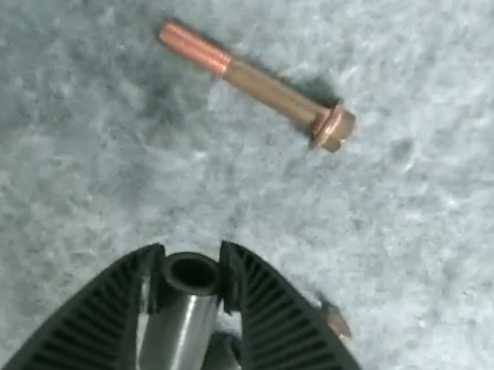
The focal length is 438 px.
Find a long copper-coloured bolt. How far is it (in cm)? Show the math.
Position in the image: (256, 86)
Edge pixels: (170, 19), (348, 137)
Apparent size = sqrt((348 - 170)^2 + (137 - 19)^2) = 214 px
Physical size: about 7.5 cm
Depth = focal length * physical size / apparent size = 438 * 7.5 / 214 = 15.4 cm
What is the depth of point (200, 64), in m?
0.15
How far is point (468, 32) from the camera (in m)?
0.15
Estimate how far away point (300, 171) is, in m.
0.16
